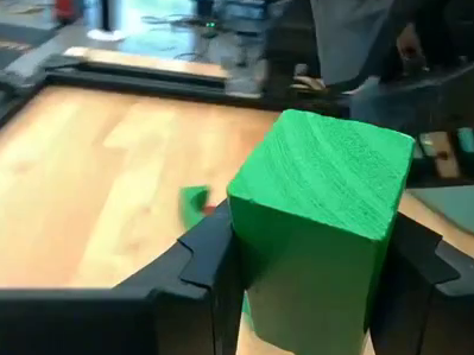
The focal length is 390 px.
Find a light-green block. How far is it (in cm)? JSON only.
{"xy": [316, 188], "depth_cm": 7.0}
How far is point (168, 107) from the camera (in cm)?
59.7
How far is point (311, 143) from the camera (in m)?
0.08
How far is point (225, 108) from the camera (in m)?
0.62
